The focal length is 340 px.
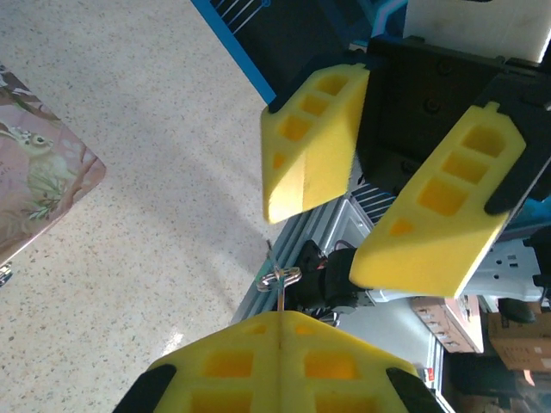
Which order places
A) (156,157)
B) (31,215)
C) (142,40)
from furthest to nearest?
(142,40), (156,157), (31,215)

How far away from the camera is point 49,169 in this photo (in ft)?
0.925

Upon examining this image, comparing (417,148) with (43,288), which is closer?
(417,148)

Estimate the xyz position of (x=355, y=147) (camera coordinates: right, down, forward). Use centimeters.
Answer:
(3.5, -2.5, 14.6)

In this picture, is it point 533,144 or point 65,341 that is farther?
point 65,341

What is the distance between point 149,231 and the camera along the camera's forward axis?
1.376 ft

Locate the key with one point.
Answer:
[280,297]

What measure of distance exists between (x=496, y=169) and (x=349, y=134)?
0.058 metres

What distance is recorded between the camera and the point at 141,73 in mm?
480

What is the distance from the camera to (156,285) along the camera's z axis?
40.6 centimetres

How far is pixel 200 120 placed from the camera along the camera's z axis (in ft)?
1.752

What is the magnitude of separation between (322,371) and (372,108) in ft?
0.351

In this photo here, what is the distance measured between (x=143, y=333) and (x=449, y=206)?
0.380 meters

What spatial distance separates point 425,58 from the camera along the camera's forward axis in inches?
4.91

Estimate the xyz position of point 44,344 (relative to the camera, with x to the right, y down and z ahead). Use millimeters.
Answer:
(-218, 131, 313)

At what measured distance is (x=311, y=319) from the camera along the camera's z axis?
0.275 ft

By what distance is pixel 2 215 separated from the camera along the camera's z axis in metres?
0.250

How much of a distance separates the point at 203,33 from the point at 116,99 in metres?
0.246
